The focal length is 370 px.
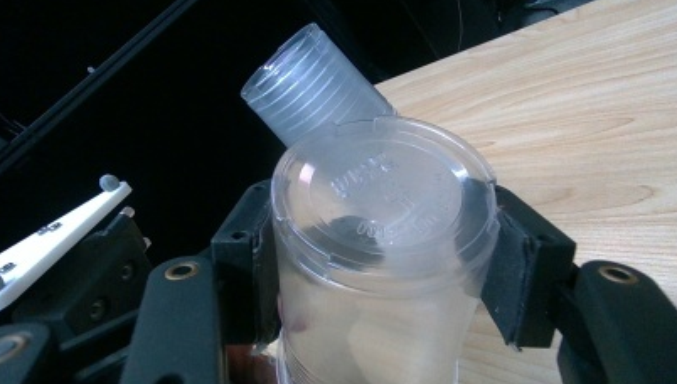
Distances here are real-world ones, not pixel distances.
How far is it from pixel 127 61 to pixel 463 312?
37.13 inches

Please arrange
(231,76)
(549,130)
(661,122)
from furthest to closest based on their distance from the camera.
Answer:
(231,76) > (549,130) > (661,122)

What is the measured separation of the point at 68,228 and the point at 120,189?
24mm

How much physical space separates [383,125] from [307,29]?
77 mm

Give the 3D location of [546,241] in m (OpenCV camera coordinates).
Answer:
(0.045, 0.011, 0.078)

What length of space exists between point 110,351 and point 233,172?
0.945 m

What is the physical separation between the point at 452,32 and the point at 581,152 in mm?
1381

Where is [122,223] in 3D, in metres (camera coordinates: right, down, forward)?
(-0.090, 0.013, 0.152)

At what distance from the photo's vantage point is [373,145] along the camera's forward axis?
111mm

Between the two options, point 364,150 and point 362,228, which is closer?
point 362,228

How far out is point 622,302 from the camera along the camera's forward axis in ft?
0.210

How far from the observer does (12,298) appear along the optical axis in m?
0.111

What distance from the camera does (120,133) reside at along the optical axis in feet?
2.715

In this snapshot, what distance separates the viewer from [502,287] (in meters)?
0.089

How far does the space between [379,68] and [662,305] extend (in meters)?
1.684

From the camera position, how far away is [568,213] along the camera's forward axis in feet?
0.755

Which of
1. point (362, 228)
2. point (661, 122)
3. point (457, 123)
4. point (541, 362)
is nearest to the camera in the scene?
point (362, 228)

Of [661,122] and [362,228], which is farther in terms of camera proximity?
[661,122]

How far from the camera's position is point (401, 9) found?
1.489 meters

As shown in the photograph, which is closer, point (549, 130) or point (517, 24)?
point (549, 130)

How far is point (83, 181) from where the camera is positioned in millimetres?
793

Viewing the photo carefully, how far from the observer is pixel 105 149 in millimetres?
813

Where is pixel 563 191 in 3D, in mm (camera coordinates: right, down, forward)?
(150, -1, 243)
